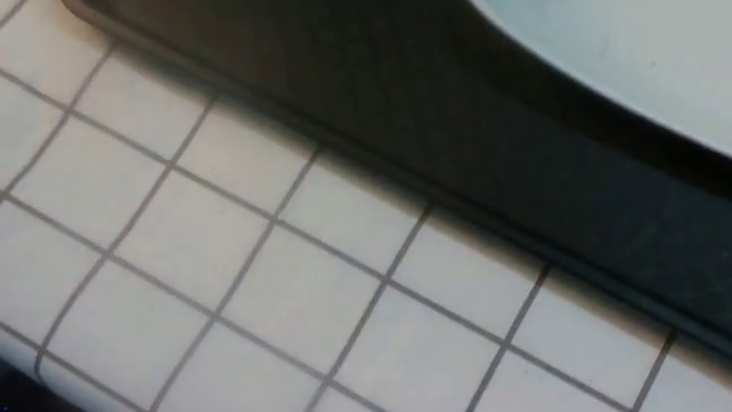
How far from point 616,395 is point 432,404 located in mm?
63

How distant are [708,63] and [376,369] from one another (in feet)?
0.533

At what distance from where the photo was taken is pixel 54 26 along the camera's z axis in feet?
1.420

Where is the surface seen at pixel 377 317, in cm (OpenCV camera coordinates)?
(0.4, 4.0, 36.9)

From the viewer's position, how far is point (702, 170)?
0.356 m

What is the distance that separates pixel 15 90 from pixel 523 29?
7.98 inches

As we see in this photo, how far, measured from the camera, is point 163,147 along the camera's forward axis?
0.407m

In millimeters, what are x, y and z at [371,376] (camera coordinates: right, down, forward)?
(2, 59, 363)

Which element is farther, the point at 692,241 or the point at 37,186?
the point at 37,186

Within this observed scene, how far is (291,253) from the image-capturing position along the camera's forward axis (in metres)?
0.383

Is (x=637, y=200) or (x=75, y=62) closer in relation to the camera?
(x=637, y=200)

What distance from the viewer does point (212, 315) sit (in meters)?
0.382

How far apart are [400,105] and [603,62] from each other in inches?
3.04

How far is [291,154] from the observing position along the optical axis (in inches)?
15.54

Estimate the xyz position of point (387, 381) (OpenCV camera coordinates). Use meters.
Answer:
(0.007, 0.061, 0.361)

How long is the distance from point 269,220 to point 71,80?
103 millimetres

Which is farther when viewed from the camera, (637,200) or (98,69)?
(98,69)

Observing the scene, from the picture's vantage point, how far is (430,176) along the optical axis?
0.376m

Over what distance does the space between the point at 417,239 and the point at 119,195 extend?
0.116 metres

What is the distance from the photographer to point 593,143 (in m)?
0.367

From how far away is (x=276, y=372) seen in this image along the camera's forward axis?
0.371m
